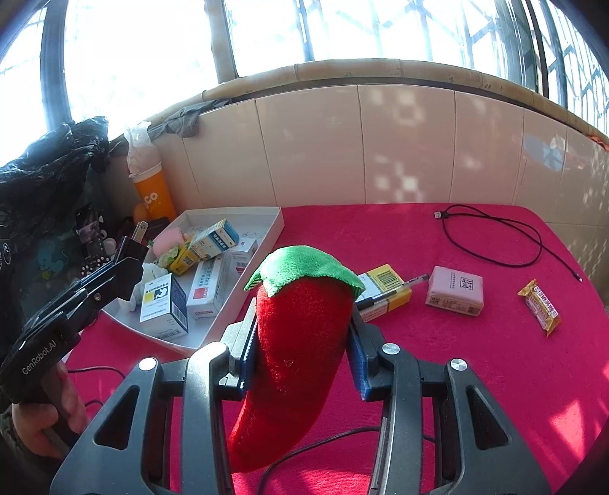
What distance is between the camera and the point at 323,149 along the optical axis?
0.43 metres

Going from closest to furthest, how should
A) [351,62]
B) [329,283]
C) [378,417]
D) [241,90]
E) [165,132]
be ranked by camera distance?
1. [329,283]
2. [378,417]
3. [351,62]
4. [241,90]
5. [165,132]

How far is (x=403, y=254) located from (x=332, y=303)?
0.29m

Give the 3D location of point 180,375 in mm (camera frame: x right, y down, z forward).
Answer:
(-42, 44, 66)

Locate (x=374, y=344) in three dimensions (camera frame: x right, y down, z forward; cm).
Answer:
(2.8, 3.7, 8.3)

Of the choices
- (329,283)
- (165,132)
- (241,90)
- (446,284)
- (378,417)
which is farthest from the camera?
(165,132)

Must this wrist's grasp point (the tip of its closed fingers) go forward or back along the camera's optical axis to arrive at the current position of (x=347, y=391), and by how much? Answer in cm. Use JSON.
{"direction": "forward", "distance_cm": 6.7}

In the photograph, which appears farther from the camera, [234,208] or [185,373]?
[234,208]

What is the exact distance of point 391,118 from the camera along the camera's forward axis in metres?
0.37

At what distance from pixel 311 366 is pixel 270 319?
0.081 feet

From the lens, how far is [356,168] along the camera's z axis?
44.6cm

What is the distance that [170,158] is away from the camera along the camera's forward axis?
0.49m

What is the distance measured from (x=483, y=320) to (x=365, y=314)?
15.9cm

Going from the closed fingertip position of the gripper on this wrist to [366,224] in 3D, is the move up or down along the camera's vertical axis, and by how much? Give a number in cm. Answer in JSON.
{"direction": "up", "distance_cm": 8.1}

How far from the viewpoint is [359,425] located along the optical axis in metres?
0.17

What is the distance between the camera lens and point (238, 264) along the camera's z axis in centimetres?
34.6

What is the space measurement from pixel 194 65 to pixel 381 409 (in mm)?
858

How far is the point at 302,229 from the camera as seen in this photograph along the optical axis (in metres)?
0.44

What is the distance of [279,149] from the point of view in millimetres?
448

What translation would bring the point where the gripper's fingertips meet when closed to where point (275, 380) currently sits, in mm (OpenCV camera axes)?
(-11, 15, -48)

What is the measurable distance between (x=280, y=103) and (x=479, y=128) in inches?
16.14

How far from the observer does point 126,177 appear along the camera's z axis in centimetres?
53.1

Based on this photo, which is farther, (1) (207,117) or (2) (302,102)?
(1) (207,117)

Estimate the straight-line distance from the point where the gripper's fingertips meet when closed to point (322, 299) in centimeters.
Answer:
4.3

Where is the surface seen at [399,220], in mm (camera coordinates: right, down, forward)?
(185, -54, 416)

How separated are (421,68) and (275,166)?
0.38 meters

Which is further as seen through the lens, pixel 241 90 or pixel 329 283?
pixel 241 90
